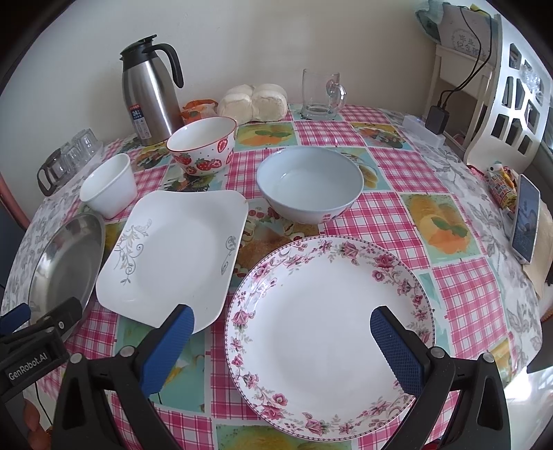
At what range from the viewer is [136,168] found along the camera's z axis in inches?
13.64

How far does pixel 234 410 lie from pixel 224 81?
2.189 feet

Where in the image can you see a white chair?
[508,97]

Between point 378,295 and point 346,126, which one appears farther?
point 346,126

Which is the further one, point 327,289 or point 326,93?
point 326,93

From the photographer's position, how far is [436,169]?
0.31 m

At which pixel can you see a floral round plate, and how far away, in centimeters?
(328, 325), 17.4 centimeters

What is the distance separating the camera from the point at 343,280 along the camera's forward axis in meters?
0.20

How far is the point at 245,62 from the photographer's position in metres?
0.40

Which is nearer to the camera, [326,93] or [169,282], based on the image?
[169,282]

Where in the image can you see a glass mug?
(321, 93)

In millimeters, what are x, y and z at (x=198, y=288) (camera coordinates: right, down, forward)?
(-82, 45, 197)

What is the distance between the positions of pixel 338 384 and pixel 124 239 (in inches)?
11.19

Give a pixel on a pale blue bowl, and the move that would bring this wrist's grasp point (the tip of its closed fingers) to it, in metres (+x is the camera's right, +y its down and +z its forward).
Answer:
(309,182), offset (0.034, -0.111, 0.119)

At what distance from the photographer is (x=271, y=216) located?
0.831 feet

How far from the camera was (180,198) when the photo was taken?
0.25 metres

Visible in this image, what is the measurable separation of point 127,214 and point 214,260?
19.9 cm

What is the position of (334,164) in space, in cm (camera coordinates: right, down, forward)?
(6.6, -9.7, 24.2)

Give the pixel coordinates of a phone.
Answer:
[525, 218]

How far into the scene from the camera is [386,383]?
13.6cm

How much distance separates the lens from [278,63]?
0.41 metres

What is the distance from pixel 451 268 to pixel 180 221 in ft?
1.14
